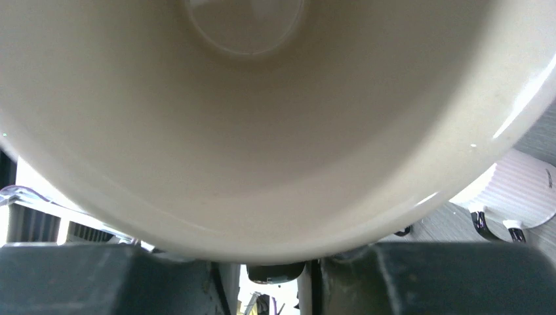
[INFO] range offset the point at (29,225) behind the point at (549,121): 173.0 centimeters
[INFO] camera-to-point at (533,191) distance: 30.2 centimeters
[INFO] z offset the point at (522,209) from the point at (42,272): 27.8 centimeters
